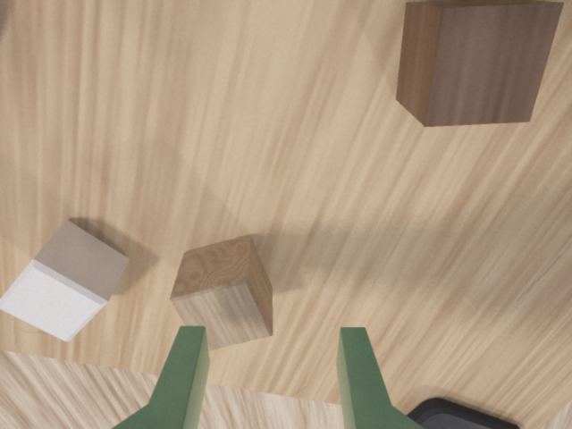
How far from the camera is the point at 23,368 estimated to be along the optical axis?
0.584 ft

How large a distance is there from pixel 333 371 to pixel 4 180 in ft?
0.509

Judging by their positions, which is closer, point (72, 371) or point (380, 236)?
point (380, 236)

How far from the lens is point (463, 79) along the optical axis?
93 mm

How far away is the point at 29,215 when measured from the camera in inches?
5.40

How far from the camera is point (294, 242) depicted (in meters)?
0.147

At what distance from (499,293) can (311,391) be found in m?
0.099

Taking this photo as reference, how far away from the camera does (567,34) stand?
0.113m

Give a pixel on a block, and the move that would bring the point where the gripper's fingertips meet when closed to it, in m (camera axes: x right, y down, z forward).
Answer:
(65, 282), offset (-0.065, -0.015, 0.015)

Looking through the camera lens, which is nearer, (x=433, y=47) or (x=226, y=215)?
(x=433, y=47)

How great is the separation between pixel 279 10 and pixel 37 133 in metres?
0.083

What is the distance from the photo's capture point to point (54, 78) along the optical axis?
114mm

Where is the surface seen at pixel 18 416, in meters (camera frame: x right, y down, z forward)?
(-0.134, 0.101, 0.196)

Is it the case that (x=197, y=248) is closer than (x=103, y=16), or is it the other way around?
(x=103, y=16)

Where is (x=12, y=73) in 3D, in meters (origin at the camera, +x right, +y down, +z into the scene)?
(-0.079, -0.041, 0.113)

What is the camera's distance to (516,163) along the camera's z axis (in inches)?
5.27

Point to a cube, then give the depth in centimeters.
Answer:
(225, 292), 12.4 centimeters

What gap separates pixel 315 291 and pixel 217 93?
0.087m

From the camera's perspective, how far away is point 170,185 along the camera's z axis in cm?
13.3
